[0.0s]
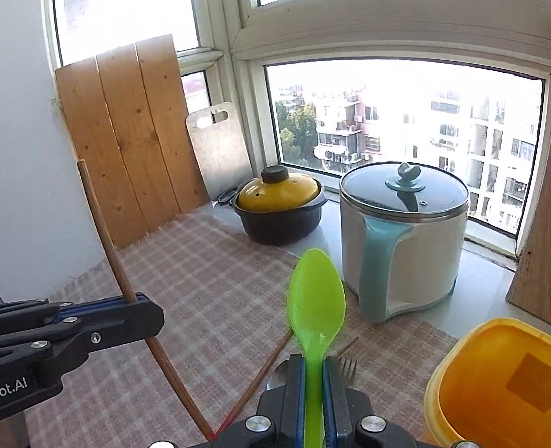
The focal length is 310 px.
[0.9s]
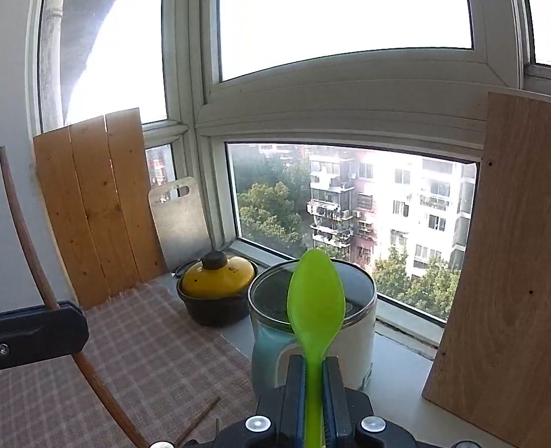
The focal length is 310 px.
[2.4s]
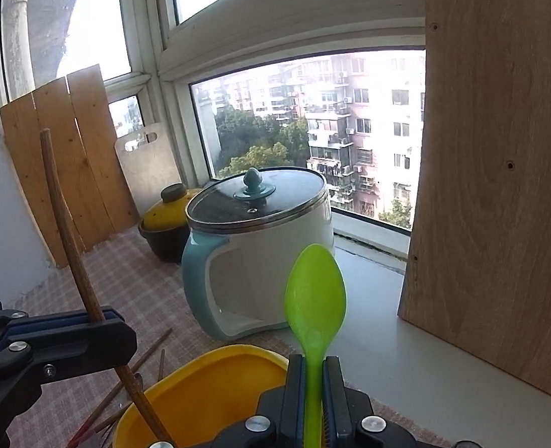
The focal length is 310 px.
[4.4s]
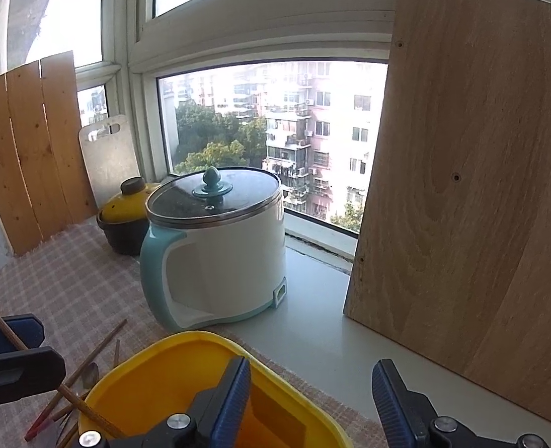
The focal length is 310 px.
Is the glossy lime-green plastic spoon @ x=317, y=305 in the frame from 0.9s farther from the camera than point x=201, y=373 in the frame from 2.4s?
no
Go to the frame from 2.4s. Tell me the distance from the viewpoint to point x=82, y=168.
65.3 cm
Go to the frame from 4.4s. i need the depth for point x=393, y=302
32.5 cm
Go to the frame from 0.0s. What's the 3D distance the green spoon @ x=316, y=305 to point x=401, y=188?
27.9 cm
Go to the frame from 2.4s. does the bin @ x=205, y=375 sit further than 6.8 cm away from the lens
yes
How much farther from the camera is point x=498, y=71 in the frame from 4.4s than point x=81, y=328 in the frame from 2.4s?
10.7 cm
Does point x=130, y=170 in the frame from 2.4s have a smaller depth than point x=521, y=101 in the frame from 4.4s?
no
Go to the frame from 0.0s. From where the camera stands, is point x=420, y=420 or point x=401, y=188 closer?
point x=420, y=420
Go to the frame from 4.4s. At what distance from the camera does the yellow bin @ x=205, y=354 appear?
18.4 cm
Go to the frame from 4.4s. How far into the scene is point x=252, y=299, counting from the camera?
36.6 cm
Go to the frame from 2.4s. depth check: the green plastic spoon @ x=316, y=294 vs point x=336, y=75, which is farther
point x=336, y=75
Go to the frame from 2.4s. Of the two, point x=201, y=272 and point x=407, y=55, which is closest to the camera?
point x=201, y=272
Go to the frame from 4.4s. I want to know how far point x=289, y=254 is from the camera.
51.5 cm
